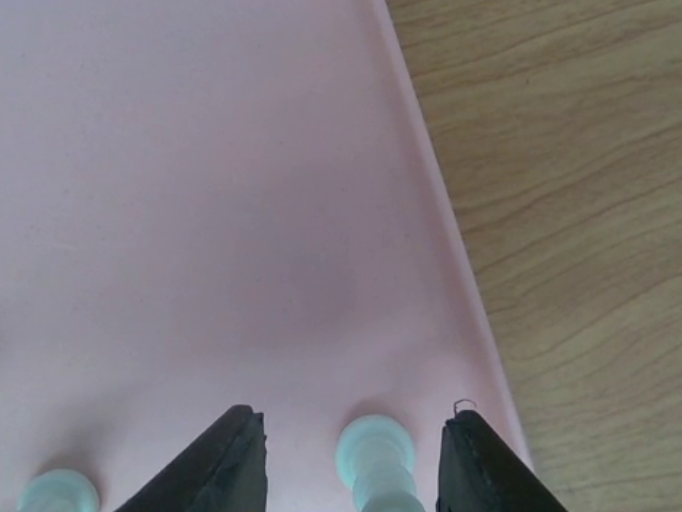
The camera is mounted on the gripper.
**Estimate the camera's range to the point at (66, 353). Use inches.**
approx. 5.5 inches

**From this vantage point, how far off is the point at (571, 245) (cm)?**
approx. 14.4 centimeters

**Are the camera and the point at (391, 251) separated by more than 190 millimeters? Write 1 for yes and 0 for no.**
0

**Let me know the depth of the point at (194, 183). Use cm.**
approx. 13.8 centimeters

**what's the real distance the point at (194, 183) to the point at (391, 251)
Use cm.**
approx. 5.1 centimeters

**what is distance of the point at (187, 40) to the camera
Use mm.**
approx. 138 millimeters

